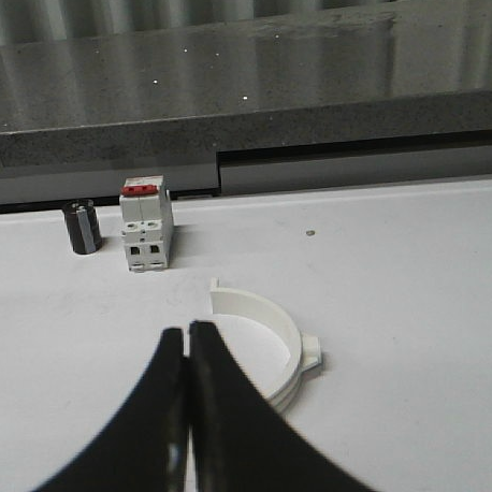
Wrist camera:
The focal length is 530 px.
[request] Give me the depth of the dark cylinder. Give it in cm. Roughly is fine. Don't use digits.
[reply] Forty-nine centimetres
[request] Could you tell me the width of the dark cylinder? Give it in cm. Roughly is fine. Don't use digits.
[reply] Three centimetres
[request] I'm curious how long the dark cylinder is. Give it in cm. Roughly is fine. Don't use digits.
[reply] Five centimetres
